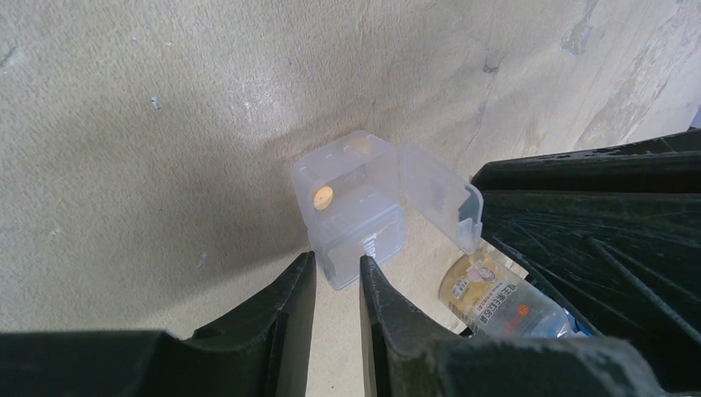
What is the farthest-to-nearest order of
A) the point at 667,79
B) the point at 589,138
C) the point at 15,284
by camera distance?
the point at 667,79 > the point at 589,138 > the point at 15,284

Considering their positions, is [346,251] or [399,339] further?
[346,251]

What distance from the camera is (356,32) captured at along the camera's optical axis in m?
0.123

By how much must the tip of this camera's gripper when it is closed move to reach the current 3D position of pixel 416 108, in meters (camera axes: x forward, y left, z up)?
(0.009, -0.034, 0.065)

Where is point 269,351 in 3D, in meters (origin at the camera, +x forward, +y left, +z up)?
(0.069, 0.017, -0.029)

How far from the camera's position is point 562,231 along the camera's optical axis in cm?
10.3

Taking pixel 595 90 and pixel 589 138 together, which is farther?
pixel 589 138

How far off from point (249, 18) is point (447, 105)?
0.101 meters

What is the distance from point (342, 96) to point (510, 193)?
6.8cm

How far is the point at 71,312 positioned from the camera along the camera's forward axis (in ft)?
0.366

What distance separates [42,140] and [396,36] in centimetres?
11.3

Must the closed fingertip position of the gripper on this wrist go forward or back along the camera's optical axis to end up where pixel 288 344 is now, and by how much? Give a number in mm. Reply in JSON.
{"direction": "back", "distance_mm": 58}

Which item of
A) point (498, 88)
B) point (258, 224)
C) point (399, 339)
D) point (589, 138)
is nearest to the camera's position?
point (399, 339)

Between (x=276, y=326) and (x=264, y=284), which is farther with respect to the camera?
(x=264, y=284)

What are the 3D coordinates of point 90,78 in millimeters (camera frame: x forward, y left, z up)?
(86, 65, 30)

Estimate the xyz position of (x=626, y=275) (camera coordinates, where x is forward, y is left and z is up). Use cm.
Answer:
(10.1, -7.8, -2.2)

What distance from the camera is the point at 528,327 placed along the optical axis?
0.216 metres

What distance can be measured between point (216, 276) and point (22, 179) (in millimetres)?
68

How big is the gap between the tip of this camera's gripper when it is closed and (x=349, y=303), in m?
0.064

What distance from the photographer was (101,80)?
0.289ft

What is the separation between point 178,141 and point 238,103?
2.1 centimetres

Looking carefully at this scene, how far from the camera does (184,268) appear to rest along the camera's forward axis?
128 millimetres

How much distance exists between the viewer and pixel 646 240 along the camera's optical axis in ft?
0.301

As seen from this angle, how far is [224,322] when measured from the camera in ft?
0.256

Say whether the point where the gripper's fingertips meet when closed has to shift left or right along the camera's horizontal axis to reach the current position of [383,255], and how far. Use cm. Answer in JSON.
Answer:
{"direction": "right", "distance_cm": 2.0}

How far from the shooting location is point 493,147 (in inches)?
8.30

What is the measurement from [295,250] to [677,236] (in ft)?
0.419
